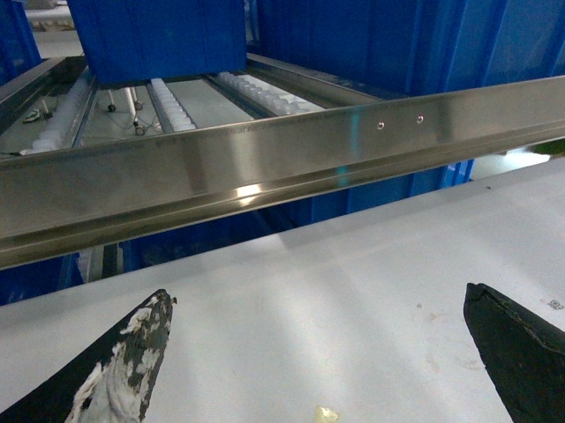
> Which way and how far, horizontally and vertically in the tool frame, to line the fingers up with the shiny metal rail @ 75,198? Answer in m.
left: 0.193; down: 0.071
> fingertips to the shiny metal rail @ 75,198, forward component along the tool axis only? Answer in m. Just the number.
0.202
